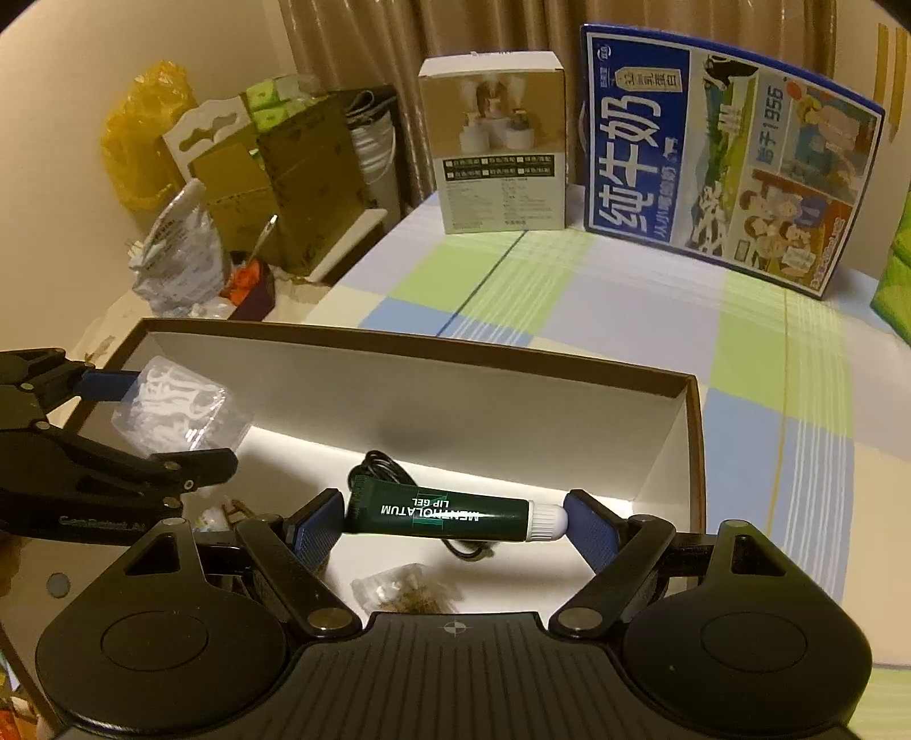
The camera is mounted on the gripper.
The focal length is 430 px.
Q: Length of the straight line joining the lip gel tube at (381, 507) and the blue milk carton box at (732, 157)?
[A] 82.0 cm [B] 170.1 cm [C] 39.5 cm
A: C
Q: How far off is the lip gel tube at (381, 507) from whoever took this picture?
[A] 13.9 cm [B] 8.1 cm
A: A
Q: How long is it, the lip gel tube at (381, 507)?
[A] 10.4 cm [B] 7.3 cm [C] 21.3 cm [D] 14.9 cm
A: B
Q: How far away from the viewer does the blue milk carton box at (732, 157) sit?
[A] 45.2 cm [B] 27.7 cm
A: B
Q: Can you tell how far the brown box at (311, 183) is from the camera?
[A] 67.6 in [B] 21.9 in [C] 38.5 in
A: C
